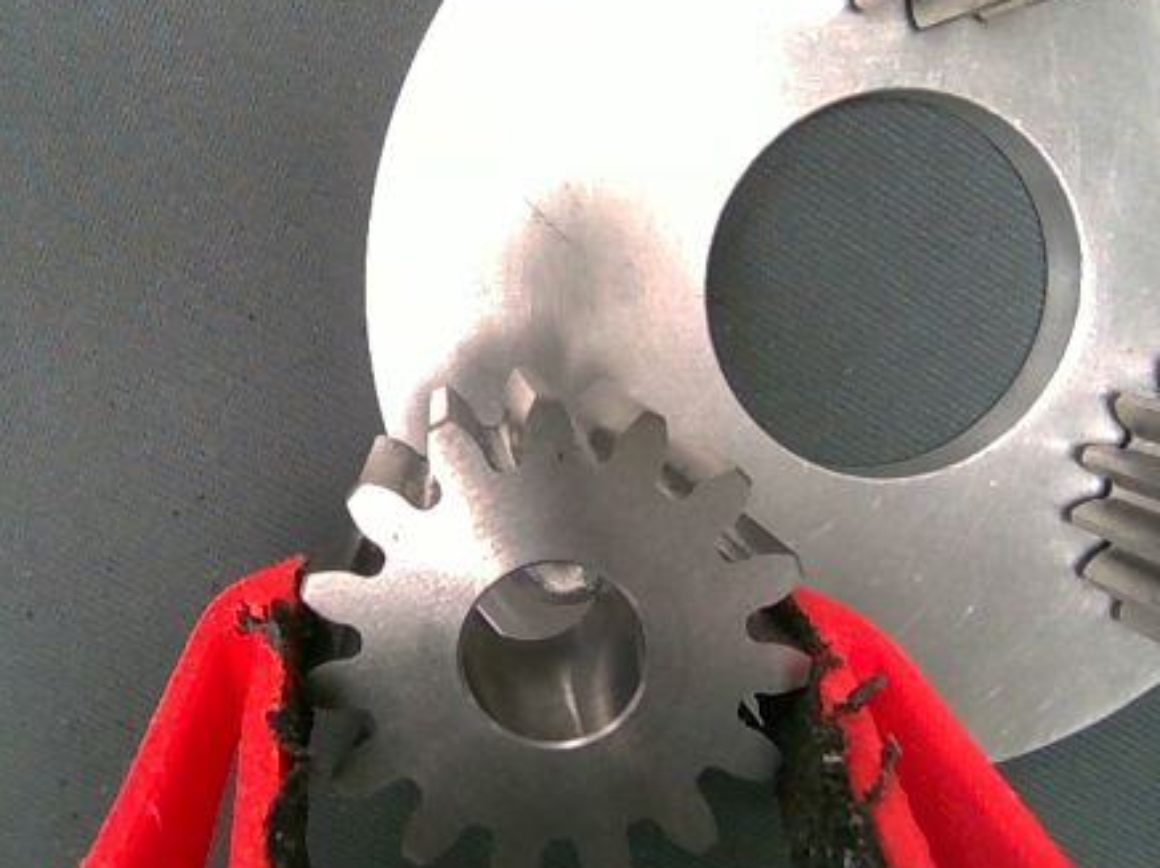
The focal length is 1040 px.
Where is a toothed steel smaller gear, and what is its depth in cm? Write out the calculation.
Location: (556, 667)
Edge pixels: (453, 843), (665, 427)
Size in pixels = sqrt((665 - 453)**2 + (843 - 427)**2) = 467 px
Physical size ~ 3.9 cm
Depth = focal length * physical size / size in pixels = 1040 * 3.9 / 467 = 8.7 cm
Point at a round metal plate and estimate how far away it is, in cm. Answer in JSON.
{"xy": [638, 30], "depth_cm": 13.1}
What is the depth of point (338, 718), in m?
0.09
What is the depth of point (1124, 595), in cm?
13.5
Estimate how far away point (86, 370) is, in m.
0.14
